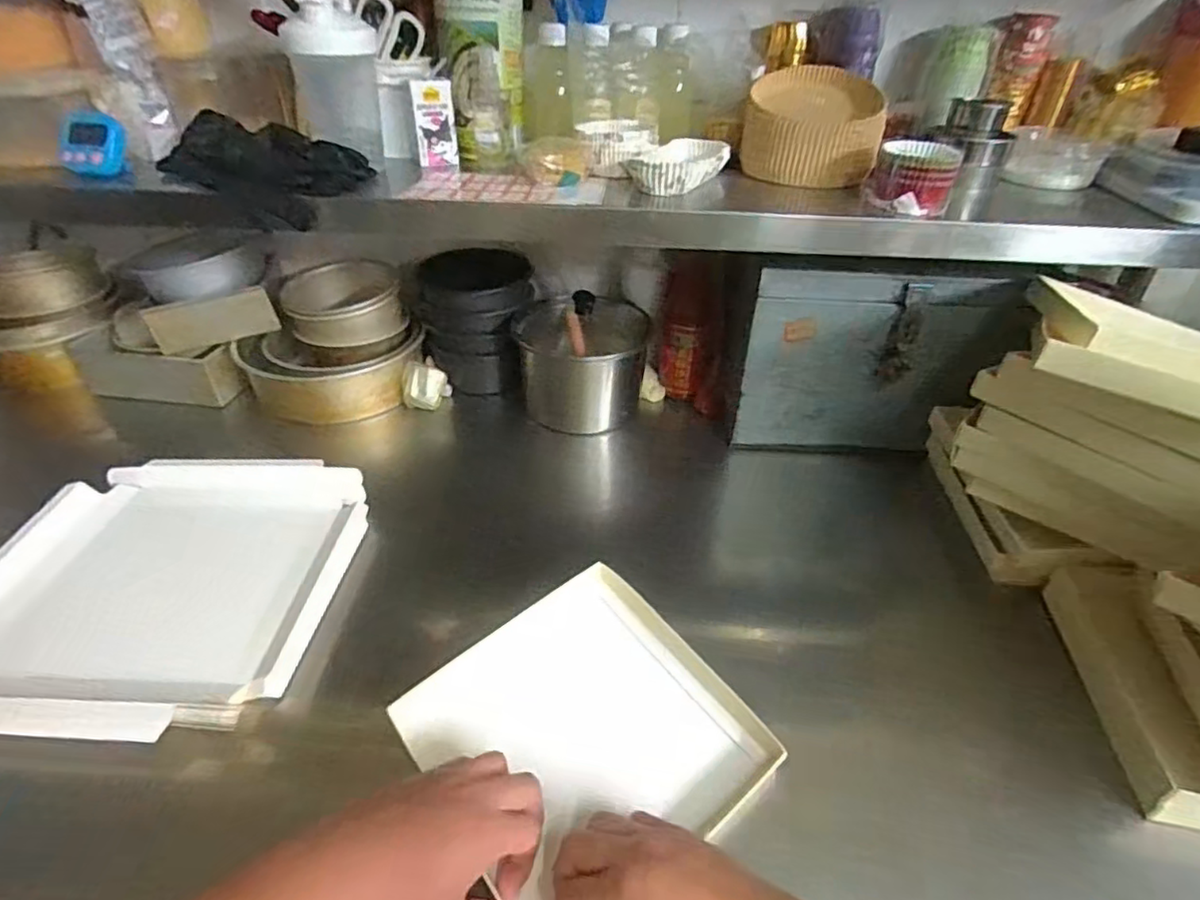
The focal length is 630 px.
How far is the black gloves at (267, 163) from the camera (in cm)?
67.1
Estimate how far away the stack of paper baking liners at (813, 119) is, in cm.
70.3
